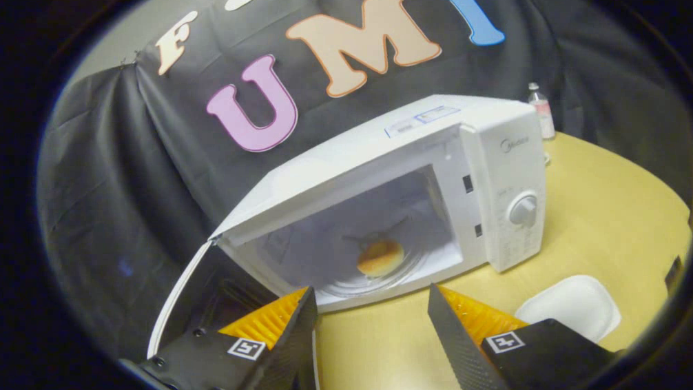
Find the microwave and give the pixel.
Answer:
(408, 173)

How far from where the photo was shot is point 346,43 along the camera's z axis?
17.87 inches

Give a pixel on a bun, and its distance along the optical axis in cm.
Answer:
[379,257], 33.6 cm

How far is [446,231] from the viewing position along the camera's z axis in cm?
33.8

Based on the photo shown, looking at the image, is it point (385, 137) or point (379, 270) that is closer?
point (385, 137)

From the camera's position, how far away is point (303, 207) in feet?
0.752

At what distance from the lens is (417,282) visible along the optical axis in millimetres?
293

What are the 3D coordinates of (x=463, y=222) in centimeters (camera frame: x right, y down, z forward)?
(14.2, 3.9, 23.9)

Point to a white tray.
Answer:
[571,306]

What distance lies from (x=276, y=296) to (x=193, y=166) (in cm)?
64.0

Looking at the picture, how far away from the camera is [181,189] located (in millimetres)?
693

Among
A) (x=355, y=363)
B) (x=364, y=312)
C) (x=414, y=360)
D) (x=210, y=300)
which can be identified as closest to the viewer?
(x=210, y=300)

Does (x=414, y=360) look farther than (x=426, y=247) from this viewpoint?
No

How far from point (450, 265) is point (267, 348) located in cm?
28.1

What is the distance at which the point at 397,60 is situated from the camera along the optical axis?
47.8 cm

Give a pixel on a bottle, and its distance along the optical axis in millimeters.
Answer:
[540,109], 367 millimeters

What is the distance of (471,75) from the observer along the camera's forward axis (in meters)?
0.481

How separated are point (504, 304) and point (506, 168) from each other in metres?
0.212

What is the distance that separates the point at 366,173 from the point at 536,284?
0.294m

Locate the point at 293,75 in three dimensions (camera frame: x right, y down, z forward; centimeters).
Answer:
(-15.0, -36.2, 49.9)

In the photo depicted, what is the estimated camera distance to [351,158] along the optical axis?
232 mm
